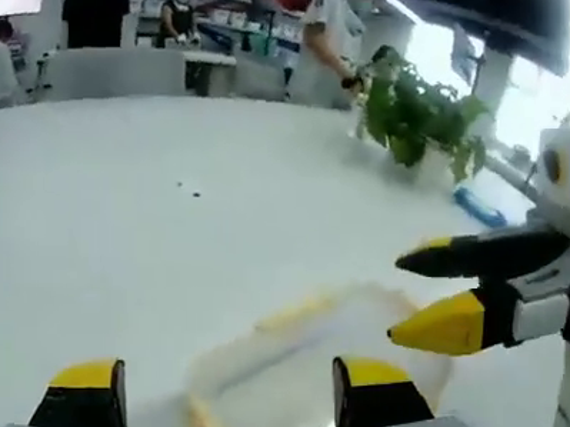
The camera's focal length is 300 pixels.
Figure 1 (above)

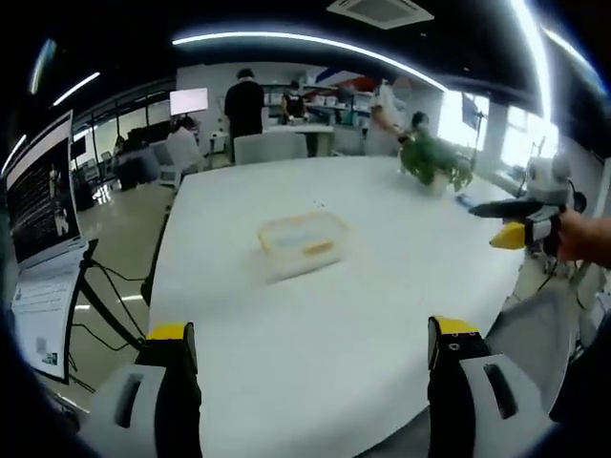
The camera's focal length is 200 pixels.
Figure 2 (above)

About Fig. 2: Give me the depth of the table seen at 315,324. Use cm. 30.5cm
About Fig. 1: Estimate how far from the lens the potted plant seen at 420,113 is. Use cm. 61.8cm
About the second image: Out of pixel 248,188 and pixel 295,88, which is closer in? Pixel 248,188
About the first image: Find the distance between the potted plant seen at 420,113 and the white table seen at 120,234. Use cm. 64.1cm
